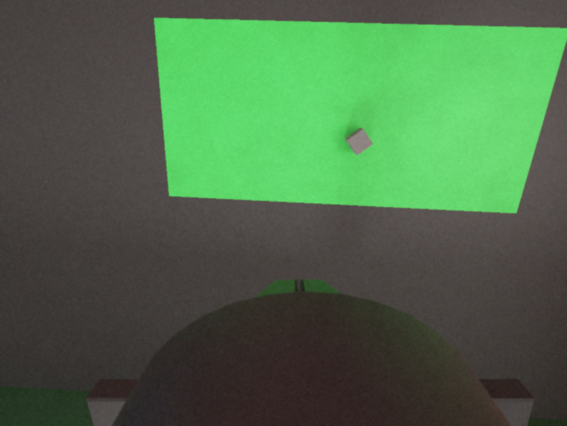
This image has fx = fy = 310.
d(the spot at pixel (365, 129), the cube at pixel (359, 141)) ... 1.2 inches
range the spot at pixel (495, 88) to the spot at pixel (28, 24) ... 23.7 inches
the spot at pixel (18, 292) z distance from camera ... 20.8 inches
